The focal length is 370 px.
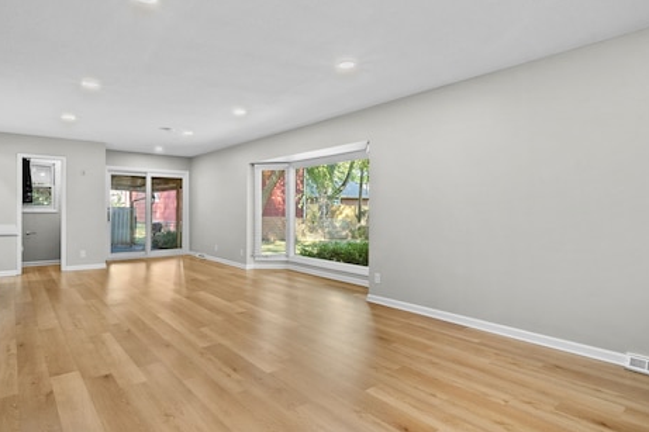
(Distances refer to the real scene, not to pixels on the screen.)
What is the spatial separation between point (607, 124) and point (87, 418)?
155 inches

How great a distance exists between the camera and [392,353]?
2.96 meters

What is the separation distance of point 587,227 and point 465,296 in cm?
120

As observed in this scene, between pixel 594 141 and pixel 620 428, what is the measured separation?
1951mm

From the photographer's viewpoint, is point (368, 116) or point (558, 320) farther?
point (368, 116)

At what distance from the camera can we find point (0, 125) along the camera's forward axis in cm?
521

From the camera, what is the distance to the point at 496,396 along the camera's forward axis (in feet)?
7.78

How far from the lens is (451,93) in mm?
3796

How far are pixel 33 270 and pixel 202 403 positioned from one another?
6.04m

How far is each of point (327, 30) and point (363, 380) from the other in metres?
2.43

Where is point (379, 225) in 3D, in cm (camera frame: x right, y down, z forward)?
(64, 11, 452)

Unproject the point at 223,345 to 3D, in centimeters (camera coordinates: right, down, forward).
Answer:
(-86, 107, 302)

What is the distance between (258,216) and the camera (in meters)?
6.89

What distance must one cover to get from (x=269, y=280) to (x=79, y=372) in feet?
11.2

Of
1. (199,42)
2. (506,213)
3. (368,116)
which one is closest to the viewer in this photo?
(199,42)

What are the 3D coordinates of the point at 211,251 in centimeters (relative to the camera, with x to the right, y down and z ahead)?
(-247, 75, 777)

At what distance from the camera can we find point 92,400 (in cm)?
209

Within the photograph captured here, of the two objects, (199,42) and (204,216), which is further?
(204,216)

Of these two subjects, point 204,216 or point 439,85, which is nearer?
point 439,85

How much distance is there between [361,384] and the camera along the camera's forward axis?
244 cm

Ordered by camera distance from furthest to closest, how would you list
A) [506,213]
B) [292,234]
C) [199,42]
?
[292,234], [506,213], [199,42]

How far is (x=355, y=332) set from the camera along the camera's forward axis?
3435mm

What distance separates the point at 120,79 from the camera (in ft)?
11.2
